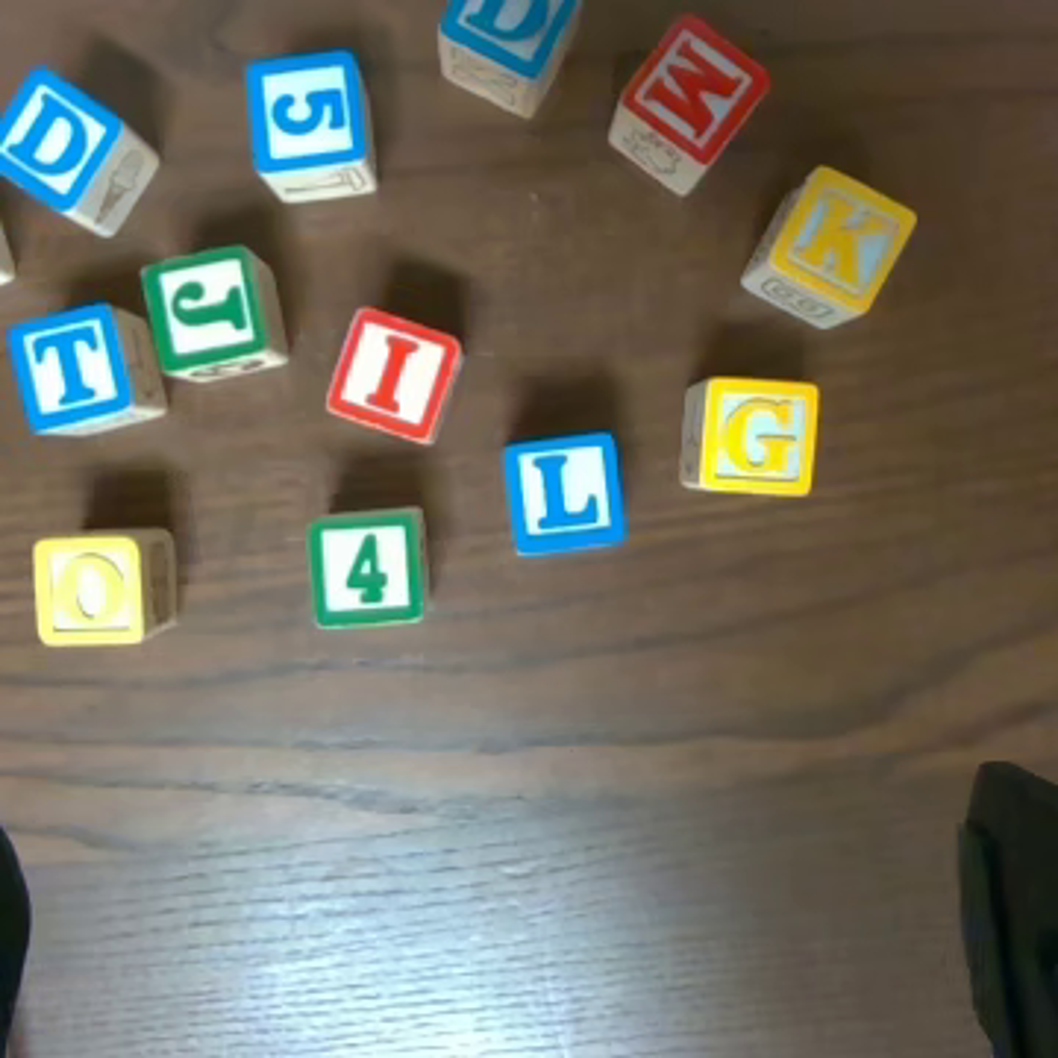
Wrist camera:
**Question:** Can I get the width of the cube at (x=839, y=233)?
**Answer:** 3.4 centimeters

